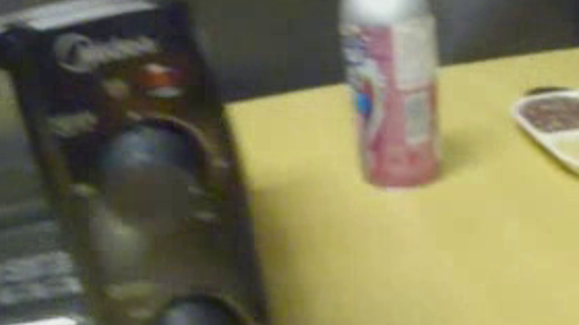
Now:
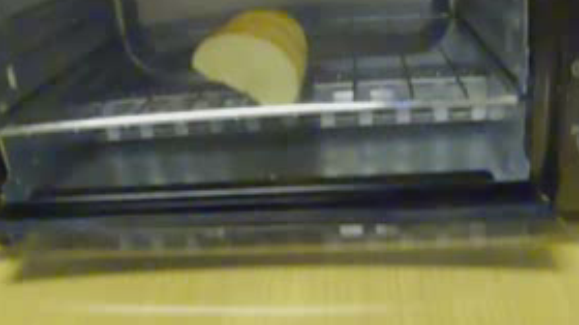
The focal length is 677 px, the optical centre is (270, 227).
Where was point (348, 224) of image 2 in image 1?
out of view
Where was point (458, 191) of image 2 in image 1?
out of view
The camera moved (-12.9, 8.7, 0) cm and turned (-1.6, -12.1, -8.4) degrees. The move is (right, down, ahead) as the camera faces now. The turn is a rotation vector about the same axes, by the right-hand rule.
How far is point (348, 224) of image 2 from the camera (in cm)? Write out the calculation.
Match in image 1: out of view, so can't triangulate
Depth by eye ≈ 29.5 cm
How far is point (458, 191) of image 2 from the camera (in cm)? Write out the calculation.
Match in image 1: out of view, so can't triangulate
Depth by eye ≈ 29.2 cm
